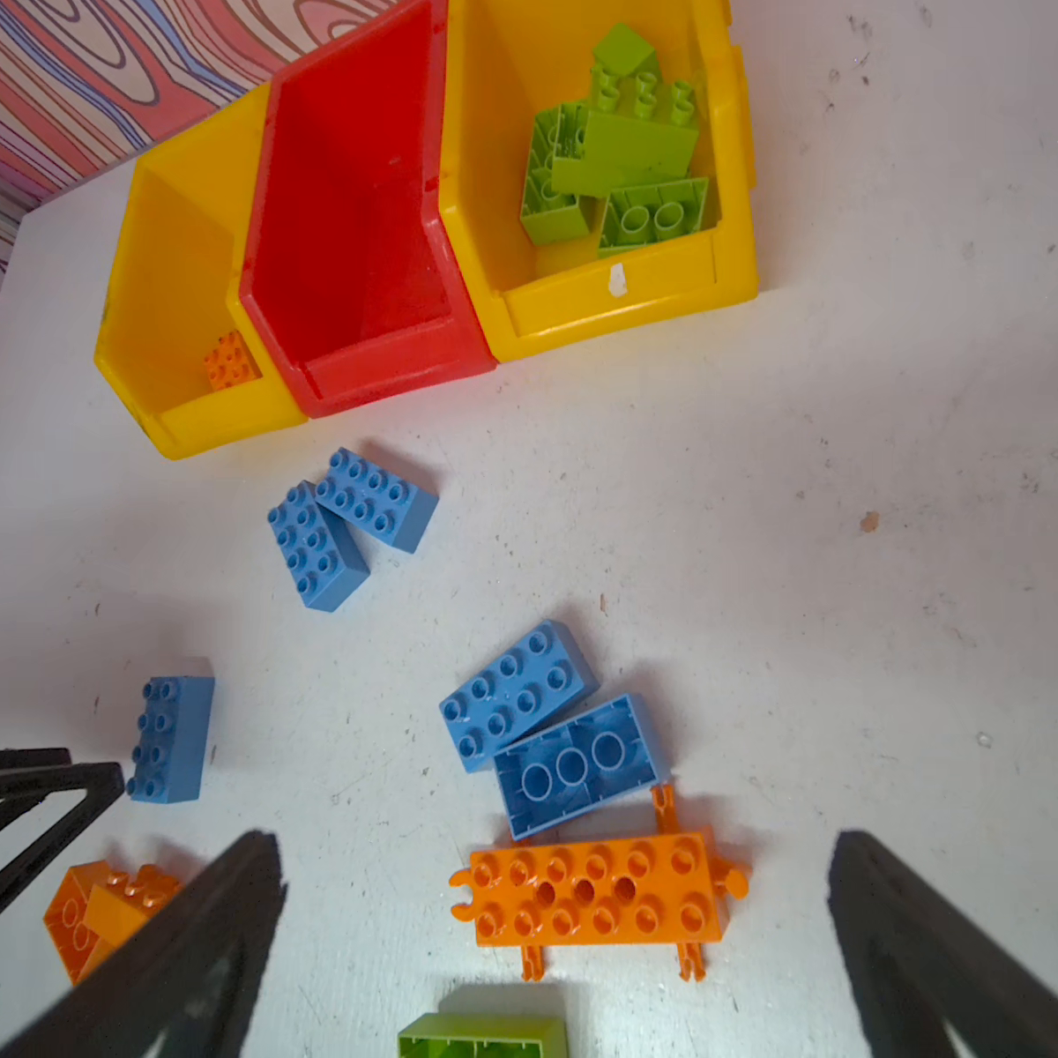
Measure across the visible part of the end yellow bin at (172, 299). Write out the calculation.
Real size ~ 18.6 cm
Edge pixels: (172, 137), (206, 449)
Size in the image = sqrt((206 - 172)**2 + (449 - 137)**2) = 314 px
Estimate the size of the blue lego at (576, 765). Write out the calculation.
Real size ~ 6.8 cm
Edge pixels: (502, 796), (654, 734)
Size in the image = sqrt((654 - 502)**2 + (796 - 734)**2) = 164 px
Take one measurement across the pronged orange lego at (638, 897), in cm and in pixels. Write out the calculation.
Real size ~ 9.2 cm
Edge pixels: (505, 946), (733, 864)
Size in the image = sqrt((733 - 505)**2 + (946 - 864)**2) = 242 px
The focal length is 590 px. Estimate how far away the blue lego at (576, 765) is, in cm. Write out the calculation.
Distance = focal length * real size / size in the image = 590 * 6.8 / 164 = 24.5 cm
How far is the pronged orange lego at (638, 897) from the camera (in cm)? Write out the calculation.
Distance = focal length * real size / size in the image = 590 * 9.2 / 242 = 22.4 cm
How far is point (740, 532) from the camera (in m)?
0.251
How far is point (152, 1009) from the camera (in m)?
0.065
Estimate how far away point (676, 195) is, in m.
0.274
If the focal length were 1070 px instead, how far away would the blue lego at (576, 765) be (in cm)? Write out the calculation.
Distance = focal length * real size / size in the image = 1070 * 6.8 / 164 = 44.4 cm
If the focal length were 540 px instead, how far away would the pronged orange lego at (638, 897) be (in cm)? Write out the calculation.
Distance = focal length * real size / size in the image = 540 * 9.2 / 242 = 20.5 cm
